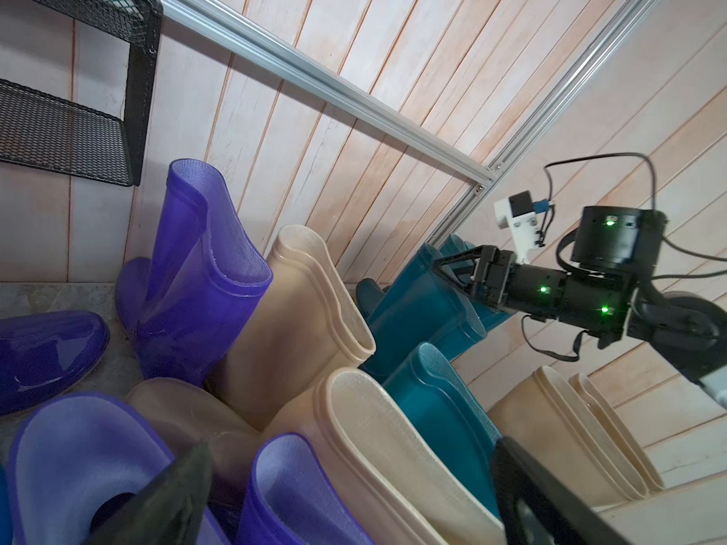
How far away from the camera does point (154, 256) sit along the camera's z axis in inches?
12.19

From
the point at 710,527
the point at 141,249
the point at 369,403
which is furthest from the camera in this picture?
the point at 710,527

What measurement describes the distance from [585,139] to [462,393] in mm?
629

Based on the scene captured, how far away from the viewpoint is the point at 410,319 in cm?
47.1

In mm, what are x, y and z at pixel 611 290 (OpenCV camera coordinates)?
(254, 18, 323)

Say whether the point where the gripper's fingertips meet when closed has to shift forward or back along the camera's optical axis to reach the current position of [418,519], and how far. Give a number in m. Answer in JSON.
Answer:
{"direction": "forward", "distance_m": 0.052}

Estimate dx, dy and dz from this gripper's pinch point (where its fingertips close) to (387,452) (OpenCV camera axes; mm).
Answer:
(18, 46, 83)

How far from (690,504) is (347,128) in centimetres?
84.4

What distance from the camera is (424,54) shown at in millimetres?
477

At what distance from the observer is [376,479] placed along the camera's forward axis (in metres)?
0.151

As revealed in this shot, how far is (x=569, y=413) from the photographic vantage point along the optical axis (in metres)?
0.400

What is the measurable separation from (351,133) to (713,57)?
0.617m

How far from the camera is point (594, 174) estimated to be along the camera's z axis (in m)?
0.644

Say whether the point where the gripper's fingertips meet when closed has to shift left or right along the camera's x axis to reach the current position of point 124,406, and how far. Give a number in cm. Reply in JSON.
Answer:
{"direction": "left", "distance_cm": 10.9}

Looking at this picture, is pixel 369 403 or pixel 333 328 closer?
pixel 369 403

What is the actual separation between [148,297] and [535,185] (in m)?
0.768

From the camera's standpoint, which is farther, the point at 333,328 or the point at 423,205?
the point at 423,205

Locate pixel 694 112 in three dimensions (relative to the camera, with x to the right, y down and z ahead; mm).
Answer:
(569, -258, 553)

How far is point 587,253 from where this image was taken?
330mm

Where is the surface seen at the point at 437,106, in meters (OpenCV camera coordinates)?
(0.132, -0.279, 0.559)

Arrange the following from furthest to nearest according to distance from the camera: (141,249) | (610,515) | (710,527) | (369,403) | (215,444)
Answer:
(610,515) → (710,527) → (141,249) → (215,444) → (369,403)

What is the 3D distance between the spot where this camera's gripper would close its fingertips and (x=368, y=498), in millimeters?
83

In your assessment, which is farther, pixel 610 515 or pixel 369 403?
pixel 610 515

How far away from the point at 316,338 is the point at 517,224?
0.281 meters

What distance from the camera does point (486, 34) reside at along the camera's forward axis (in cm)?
50.7

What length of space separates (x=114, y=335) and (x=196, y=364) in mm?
186

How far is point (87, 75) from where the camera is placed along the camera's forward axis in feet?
0.998
